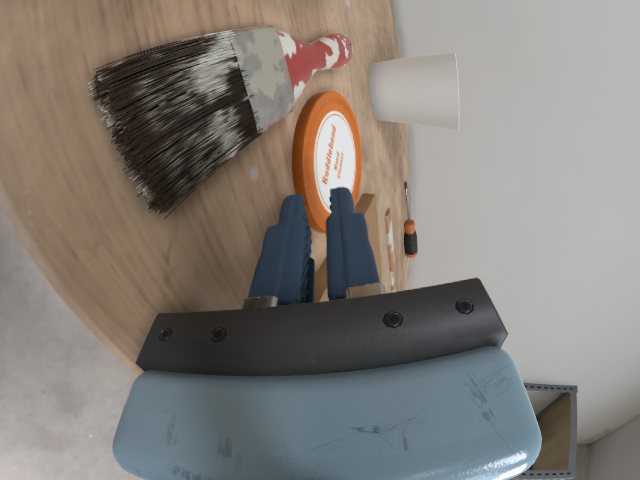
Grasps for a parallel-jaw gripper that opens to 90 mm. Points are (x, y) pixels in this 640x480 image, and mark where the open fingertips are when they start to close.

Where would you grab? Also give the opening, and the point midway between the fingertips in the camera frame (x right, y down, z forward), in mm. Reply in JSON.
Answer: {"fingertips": [[267, 17], [293, 115]], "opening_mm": 63, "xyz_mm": [-23, -99, 137]}

